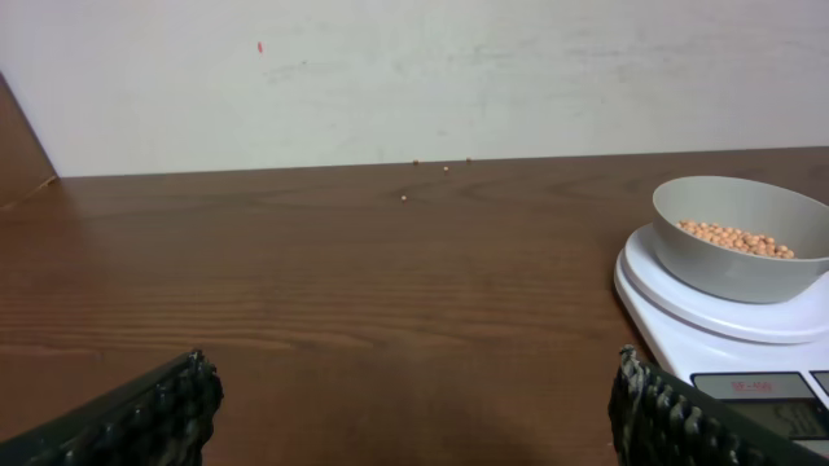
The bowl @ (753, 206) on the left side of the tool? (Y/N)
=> N
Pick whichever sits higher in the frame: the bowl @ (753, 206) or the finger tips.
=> the bowl @ (753, 206)
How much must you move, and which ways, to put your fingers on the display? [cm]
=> right: 20.8 centimeters, down: 12.3 centimeters, forward: 9.4 centimeters
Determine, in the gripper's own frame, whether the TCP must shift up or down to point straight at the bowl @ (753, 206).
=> down
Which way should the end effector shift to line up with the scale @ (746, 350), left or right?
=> right
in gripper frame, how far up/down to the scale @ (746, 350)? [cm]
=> down: 11.3 centimeters
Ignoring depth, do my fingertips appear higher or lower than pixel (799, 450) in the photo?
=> higher
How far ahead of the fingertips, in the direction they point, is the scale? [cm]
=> about 13.8 centimeters
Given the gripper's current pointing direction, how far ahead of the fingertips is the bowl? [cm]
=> about 23.9 centimeters
